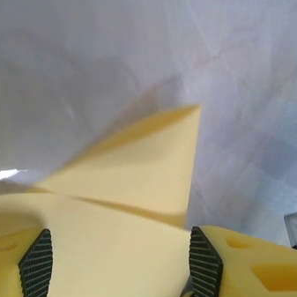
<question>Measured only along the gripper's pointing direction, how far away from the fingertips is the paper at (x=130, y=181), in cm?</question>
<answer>2.4 centimeters.</answer>
